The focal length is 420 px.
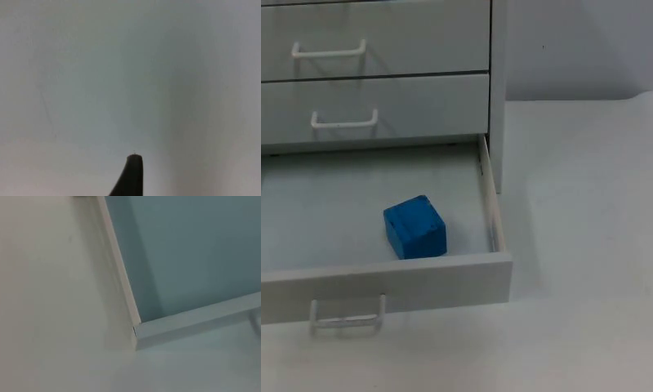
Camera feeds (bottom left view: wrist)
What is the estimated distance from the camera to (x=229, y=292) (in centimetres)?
39.4

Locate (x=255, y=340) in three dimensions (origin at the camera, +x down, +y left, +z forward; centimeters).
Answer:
(4.3, -11.4, 37.7)

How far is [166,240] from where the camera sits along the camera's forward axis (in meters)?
0.414

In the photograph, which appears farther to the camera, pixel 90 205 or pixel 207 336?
pixel 90 205

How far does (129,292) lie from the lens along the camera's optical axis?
0.389 meters

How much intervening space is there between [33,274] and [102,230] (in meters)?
0.078

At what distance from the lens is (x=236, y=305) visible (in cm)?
32.3

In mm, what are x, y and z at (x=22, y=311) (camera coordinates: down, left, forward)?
(16, 97, 390)

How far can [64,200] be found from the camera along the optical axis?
43.2 cm

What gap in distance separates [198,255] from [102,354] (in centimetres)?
13.4

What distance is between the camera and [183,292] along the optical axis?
39.4cm

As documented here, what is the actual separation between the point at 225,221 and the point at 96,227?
129 millimetres

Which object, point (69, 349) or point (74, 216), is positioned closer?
point (69, 349)

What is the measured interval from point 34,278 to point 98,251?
0.213 ft

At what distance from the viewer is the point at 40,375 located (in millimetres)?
368

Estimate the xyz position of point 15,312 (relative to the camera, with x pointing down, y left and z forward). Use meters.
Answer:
(0.017, 0.104, 0.389)

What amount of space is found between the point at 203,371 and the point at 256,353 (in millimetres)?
52

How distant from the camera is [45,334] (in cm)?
38.1

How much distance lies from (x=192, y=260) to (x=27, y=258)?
0.514 ft

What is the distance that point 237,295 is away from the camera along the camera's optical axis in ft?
1.288
